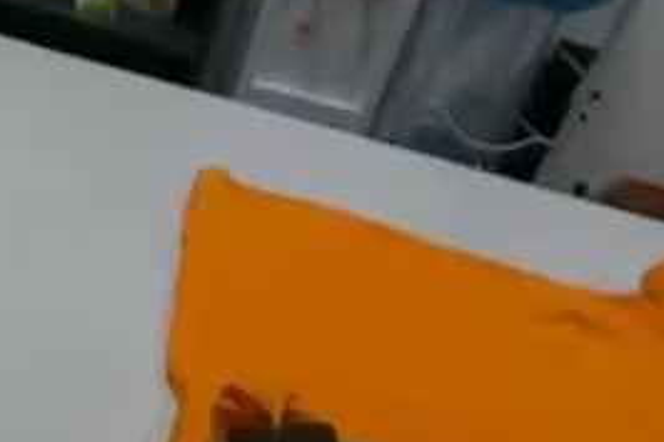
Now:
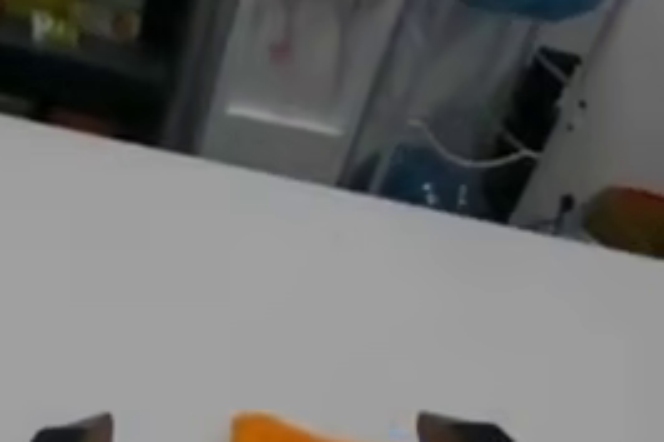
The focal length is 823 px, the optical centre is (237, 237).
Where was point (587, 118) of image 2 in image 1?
[601, 110]
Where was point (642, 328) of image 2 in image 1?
[578, 254]
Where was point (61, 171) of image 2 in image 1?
[92, 95]
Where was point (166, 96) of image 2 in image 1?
[197, 68]
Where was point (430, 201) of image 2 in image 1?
hidden
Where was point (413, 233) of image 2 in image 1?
[387, 167]
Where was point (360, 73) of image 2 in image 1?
[381, 54]
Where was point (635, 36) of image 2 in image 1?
[655, 32]
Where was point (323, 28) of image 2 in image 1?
[347, 10]
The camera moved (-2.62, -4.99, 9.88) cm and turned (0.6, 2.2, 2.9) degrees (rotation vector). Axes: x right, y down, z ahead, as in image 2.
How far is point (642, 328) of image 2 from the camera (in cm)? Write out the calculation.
Match in image 1: (578, 254)
Lens distortion: small
With the camera's turn undone = (578, 254) rotated by (-0.6, -2.2, -2.9) degrees = (542, 246)
Shift in x = 542 - 642 = -100 px
Pixels from centre = 542 - 237 = 305 px
Depth = (focal length * move right - pixels from centre * move ahead) / shift = (823 * (-2.62) - 305 * 9.88) / (-100) = (-2156.26 - 3013.4) / (-100) = -5169.66 / (-100) = 51.7 cm
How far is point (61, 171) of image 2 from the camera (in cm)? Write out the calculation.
Match in image 1: (92, 95)
Lens distortion: small
With the camera's turn undone = (92, 95) rotated by (-0.6, -2.2, -2.9) degrees = (53, 111)
Shift in y = 111 - 171 = -60 px
Pixels from centre = 111 - 237 = -126 px
Depth = (focal length * move down - pixels from centre * move ahead) / shift = (823 * (-4.99) - (-126) * 9.88) / (-60) = (-4106.77 - (-1244.88)) / (-60) = -2861.89 / (-60) = 47.7 cm
